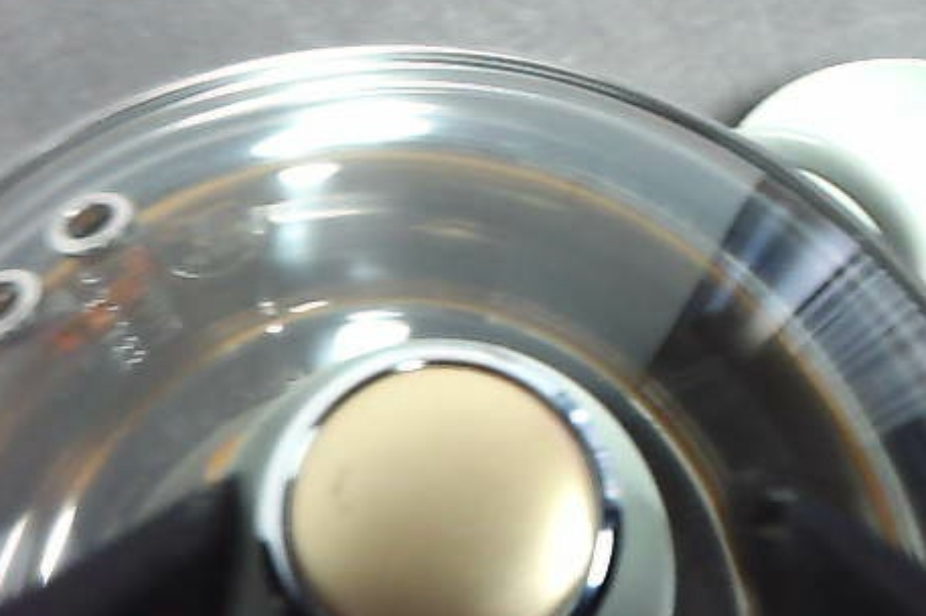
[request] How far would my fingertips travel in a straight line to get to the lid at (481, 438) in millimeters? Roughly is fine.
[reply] I estimate 14 mm.
